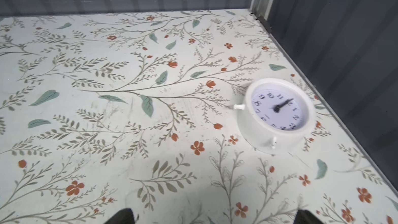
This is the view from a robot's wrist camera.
the round white plastic clock at pixel (277,116) along-axis offset from fingertips (cm): 12.5
in-plane offset from the tool axis to the round white plastic clock at pixel (277,116) (cm; use signs: + is right and down): +7.1, -0.1
